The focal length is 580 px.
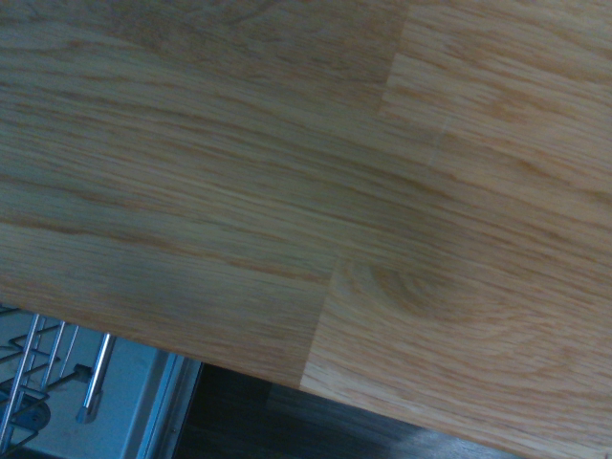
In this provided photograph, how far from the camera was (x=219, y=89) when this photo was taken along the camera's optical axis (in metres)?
0.211

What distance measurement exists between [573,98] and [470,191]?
0.050 meters

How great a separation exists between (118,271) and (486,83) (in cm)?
14.9

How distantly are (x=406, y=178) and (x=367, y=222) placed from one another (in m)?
0.021

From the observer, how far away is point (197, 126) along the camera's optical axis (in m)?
0.211

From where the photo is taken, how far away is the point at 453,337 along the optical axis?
207mm

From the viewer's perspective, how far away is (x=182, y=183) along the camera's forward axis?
21.0 centimetres

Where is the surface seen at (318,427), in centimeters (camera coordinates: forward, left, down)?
(88.3, -1.7, 30.9)

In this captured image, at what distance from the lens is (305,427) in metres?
0.883

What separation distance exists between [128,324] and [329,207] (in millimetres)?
83

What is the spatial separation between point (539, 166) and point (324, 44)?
8.9 centimetres

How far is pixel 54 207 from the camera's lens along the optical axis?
21.0 cm

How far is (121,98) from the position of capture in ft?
0.693

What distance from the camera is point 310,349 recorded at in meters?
0.207

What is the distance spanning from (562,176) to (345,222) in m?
0.079

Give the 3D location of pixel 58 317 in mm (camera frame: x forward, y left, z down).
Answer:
(208, 89, 34)

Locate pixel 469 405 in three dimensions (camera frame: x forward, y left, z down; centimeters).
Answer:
(20.6, -5.7, 6.4)

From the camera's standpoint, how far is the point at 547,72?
21.1 cm
